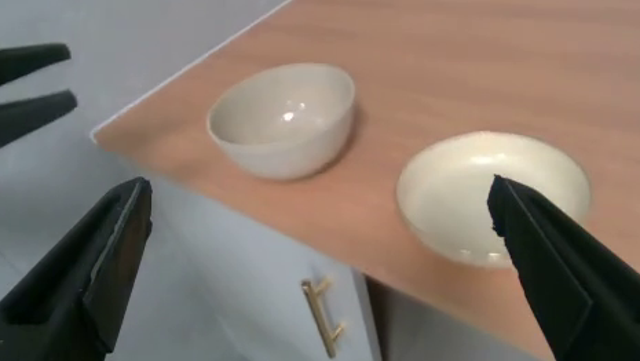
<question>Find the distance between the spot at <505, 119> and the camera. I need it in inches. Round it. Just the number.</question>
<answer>18</answer>
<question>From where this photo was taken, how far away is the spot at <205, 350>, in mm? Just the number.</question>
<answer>941</answer>
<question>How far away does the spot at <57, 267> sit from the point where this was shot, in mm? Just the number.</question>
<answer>83</answer>
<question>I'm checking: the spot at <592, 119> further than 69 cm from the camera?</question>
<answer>No.</answer>
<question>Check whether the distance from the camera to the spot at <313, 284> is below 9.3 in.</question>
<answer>No.</answer>
